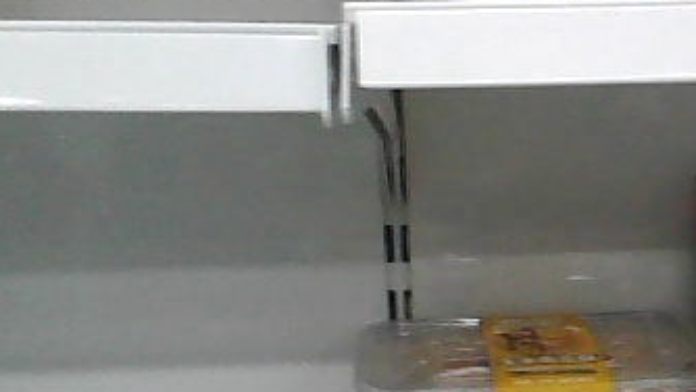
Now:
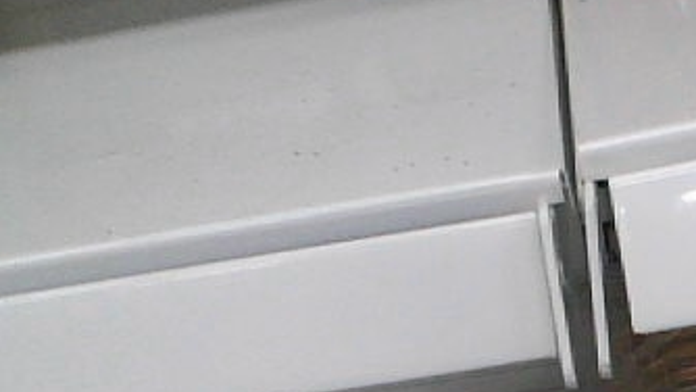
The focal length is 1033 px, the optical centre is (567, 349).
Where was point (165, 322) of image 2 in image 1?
[115, 59]
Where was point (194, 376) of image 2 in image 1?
[124, 93]
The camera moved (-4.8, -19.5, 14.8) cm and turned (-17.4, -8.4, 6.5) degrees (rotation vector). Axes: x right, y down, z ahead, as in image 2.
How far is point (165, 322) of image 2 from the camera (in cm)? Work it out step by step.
In image 1: (115, 59)
Lens distortion: small
Without the rotation = (115, 59) rotated by (17.4, 8.4, -6.5) degrees = (189, -241)
Disparity in y = -241 − 322 = -563 px
Pixels from centre = -241 − 349 = -590 px
Depth = (focal length × move down − pixels from centre × move ahead) / disparity = (1033 × (-19.5) − (-590) × 14.8) / (-563) = (-20143.5 − (-8732)) / (-563) = -11411.5 / (-563) = 20.3 cm
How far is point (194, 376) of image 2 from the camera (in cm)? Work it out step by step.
In image 1: (124, 93)
Lens distortion: small
Without the rotation = (124, 93) rotated by (17.4, 8.4, -6.5) degrees = (207, -202)
Disparity in y = -202 − 376 = -578 px
Pixels from centre = -202 − 349 = -551 px
Depth = (focal length × move down − pixels from centre × move ahead) / disparity = (1033 × (-19.5) − (-551) × 14.8) / (-578) = (-20143.5 − (-8154.8)) / (-578) = -11988.7 / (-578) = 20.7 cm
